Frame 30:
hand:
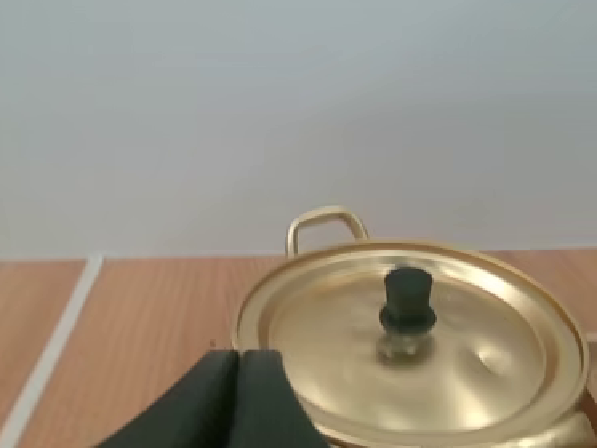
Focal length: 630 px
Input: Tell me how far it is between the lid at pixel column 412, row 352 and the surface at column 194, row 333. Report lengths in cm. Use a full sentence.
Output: The 3D distance between the lid at pixel column 412, row 352 and the surface at column 194, row 333 comes to 18.7 cm.
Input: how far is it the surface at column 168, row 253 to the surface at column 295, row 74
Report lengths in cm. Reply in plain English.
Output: Straight-line distance, the surface at column 168, row 253 to the surface at column 295, row 74: 18.3 cm.
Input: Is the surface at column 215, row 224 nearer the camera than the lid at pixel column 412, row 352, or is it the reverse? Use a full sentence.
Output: Between the surface at column 215, row 224 and the lid at pixel column 412, row 352, the lens is nearest to the lid at pixel column 412, row 352.
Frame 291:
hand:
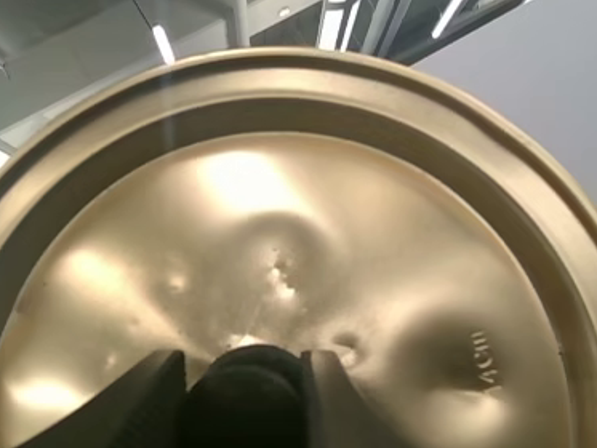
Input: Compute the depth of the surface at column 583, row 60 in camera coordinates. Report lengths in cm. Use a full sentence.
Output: The camera is separated from the surface at column 583, row 60 by 66.6 cm.
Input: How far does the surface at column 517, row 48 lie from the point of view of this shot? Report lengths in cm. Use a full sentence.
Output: The depth at the surface at column 517, row 48 is 68.8 cm.
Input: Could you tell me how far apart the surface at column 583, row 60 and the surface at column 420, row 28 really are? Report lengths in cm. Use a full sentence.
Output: The surface at column 420, row 28 lies at a distance from the surface at column 583, row 60 of about 332.0 cm.
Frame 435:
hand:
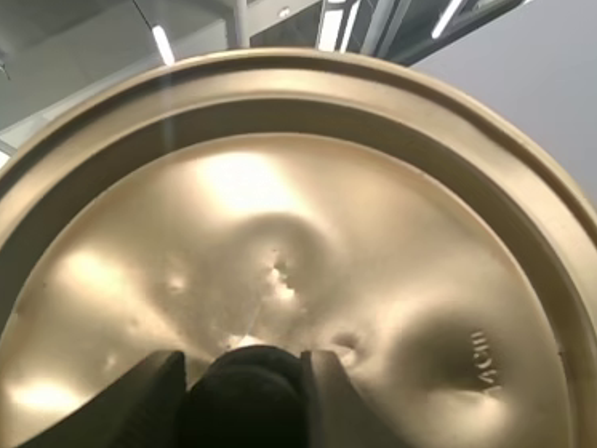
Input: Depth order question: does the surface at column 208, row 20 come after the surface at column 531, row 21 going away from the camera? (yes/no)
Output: yes
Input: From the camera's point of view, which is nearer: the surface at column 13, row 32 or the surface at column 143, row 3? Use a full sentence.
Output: The surface at column 13, row 32 and the surface at column 143, row 3 differ in depth, and the closer of them is the surface at column 13, row 32.
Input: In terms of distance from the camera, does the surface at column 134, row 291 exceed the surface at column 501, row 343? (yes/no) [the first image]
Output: yes
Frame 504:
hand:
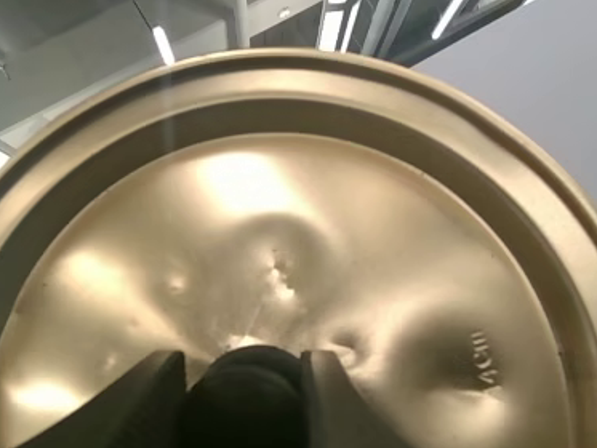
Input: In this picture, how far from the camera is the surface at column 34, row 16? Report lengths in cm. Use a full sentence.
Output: The distance from the camera to the surface at column 34, row 16 is 214.7 cm.
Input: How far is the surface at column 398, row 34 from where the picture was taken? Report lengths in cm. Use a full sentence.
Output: The distance between the lens and the surface at column 398, row 34 is 375.8 cm.
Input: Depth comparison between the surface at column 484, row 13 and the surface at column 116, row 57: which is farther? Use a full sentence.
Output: Comparing how far the surface at column 484, row 13 and the surface at column 116, row 57 are from the camera, the farther is the surface at column 484, row 13.
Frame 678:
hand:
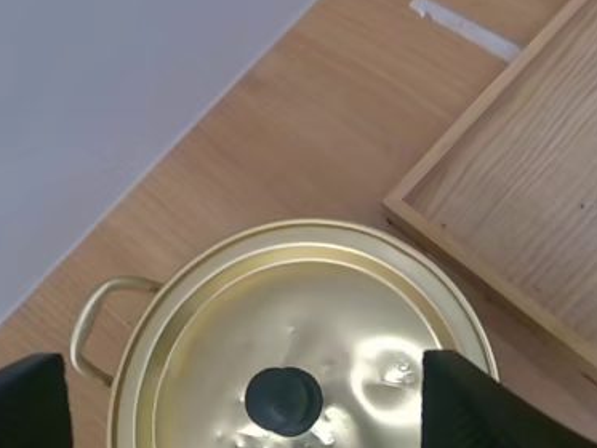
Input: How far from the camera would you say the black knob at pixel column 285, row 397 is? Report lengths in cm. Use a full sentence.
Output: The photo places the black knob at pixel column 285, row 397 at a depth of 23.9 cm.
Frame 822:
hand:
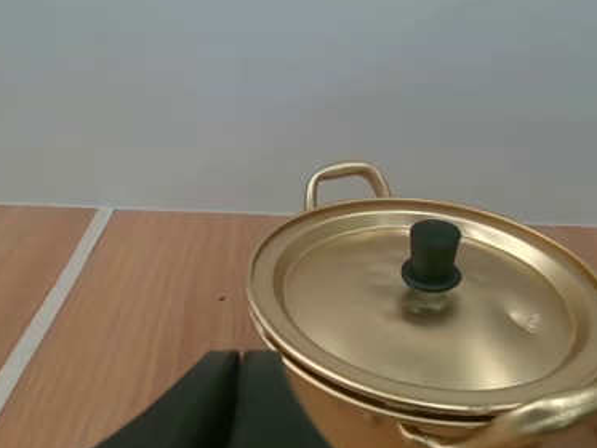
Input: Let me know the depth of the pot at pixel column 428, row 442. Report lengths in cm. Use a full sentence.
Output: The camera is separated from the pot at pixel column 428, row 442 by 23.2 cm.
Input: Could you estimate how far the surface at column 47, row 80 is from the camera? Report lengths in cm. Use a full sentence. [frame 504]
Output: The range from the camera to the surface at column 47, row 80 is 268.5 cm.
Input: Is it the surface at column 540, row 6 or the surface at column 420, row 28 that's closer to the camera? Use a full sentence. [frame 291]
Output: The surface at column 540, row 6 and the surface at column 420, row 28 differ in depth, and the closer of them is the surface at column 540, row 6.
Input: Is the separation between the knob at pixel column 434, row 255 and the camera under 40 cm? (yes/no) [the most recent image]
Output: yes
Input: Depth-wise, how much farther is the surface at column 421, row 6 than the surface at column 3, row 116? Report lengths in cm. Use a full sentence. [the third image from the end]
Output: The distance from the camera to the surface at column 421, row 6 minus the distance to the surface at column 3, row 116 comes out to 80.7 cm.
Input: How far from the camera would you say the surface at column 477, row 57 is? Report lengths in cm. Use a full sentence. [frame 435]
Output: Measured from the camera, the surface at column 477, row 57 is 69.5 cm away.
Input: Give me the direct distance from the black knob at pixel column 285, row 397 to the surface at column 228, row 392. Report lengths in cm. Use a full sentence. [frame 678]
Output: Taking depth into account, the black knob at pixel column 285, row 397 and the surface at column 228, row 392 are 4.3 cm apart.
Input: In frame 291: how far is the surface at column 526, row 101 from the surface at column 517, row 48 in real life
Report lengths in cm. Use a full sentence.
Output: In the real scene, the surface at column 517, row 48 and the surface at column 526, row 101 are separated by 7.0 cm, point to point.
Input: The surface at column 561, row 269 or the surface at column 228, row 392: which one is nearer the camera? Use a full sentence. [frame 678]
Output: Of the surface at column 561, row 269 and the surface at column 228, row 392, nearest the camera position is the surface at column 228, row 392.
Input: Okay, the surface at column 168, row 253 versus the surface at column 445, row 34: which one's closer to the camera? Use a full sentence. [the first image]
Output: Between the surface at column 168, row 253 and the surface at column 445, row 34, the lens is nearest to the surface at column 445, row 34.
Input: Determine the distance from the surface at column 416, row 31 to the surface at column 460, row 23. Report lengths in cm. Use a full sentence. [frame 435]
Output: The distance from the surface at column 416, row 31 to the surface at column 460, row 23 is 26.7 cm.
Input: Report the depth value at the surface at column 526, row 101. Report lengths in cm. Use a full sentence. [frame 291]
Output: Relative to the camera, the surface at column 526, row 101 sits at a depth of 66.2 cm.
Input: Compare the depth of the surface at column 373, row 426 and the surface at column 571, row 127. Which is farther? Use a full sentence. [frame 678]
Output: Of the two, the surface at column 373, row 426 and the surface at column 571, row 127, the farther is the surface at column 571, row 127.
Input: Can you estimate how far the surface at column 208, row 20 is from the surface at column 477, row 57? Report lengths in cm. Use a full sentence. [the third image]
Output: The distance separating the surface at column 477, row 57 and the surface at column 208, row 20 is roughly 231.5 cm.
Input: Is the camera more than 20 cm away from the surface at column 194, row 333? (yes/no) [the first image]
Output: yes
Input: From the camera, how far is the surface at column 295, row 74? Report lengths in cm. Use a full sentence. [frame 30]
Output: The camera sees the surface at column 295, row 74 at a depth of 45.2 cm.
